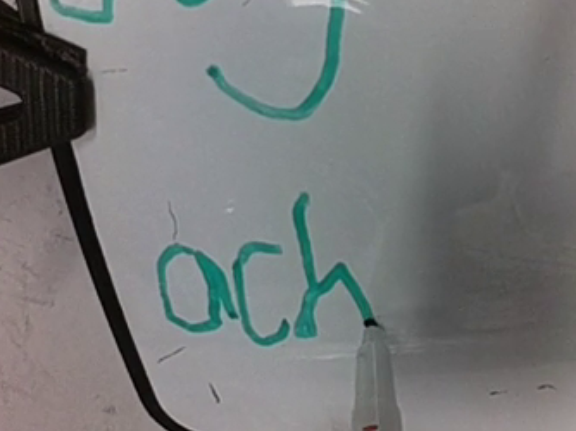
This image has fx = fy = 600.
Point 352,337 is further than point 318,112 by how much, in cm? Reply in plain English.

2.9 cm farther.

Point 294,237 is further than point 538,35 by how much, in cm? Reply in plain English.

3.6 cm farther.

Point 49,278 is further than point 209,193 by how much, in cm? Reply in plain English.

12.9 cm farther.

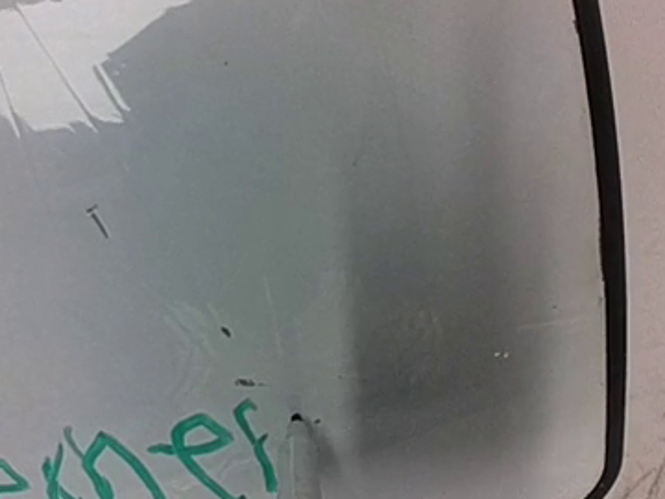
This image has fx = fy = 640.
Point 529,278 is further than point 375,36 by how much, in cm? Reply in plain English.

2.2 cm farther.

